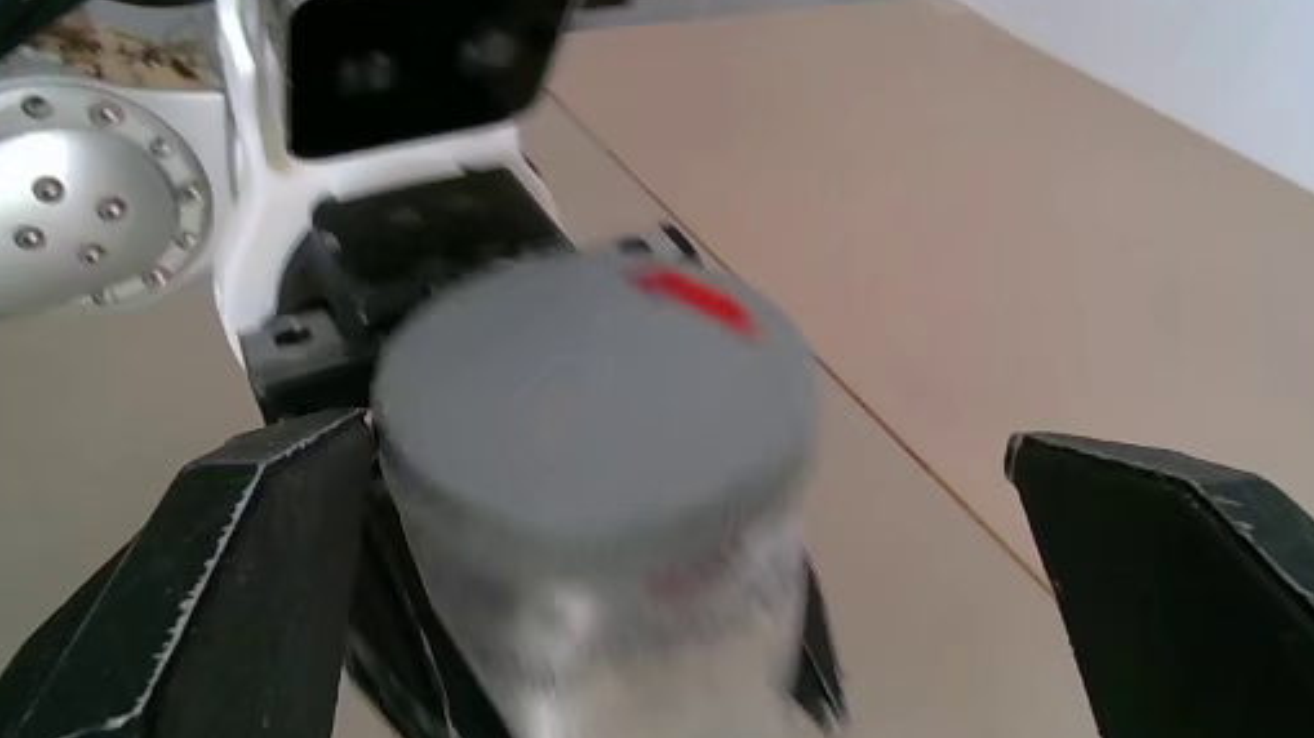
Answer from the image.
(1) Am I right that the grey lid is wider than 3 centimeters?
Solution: Yep.
